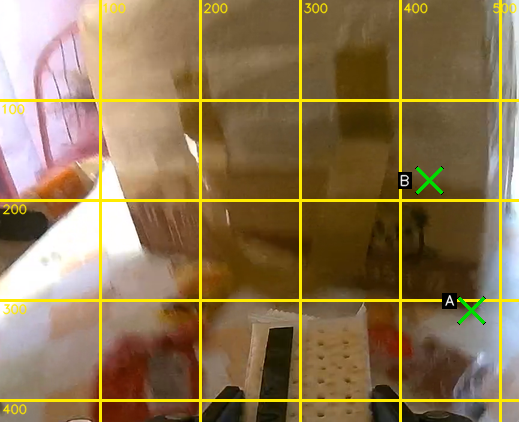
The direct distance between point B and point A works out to 8.6 centimetres.
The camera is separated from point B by 21.5 centimetres.
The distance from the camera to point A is 23.7 centimetres.
